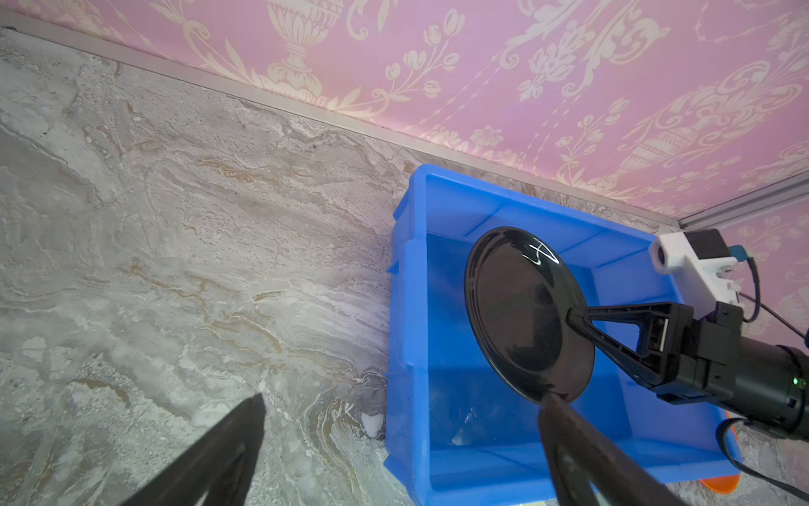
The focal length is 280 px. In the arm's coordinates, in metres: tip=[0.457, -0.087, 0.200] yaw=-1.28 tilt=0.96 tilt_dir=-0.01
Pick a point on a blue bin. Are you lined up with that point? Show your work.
Blue bin: pixel (462, 441)
Going straight down, the gripper lands at: (317, 400)
Gap right in the image ≈ 0.142 m
Gap up in the image ≈ -0.036 m
Image right, in the arm's axes = (cos(yaw), sin(yaw)) = (cos(-1.28), sin(-1.28)) = (0.287, -0.958)
Image up, in the arm's axes = (-sin(yaw), cos(yaw)) = (0.958, 0.287)
Move = gap right × image right + gap up × image up = 0.142 × (0.287, -0.958) + (-0.036) × (0.958, 0.287) = (0.006, -0.146) m
Target = tip + move = (0.457, -0.087) + (0.006, -0.146) = (0.463, -0.233) m
Length of the move = √(0.006² + (-0.146)²) = 0.146 m
Lined up (within 0.02 m)? 0.146 ≥ 0.02, so no
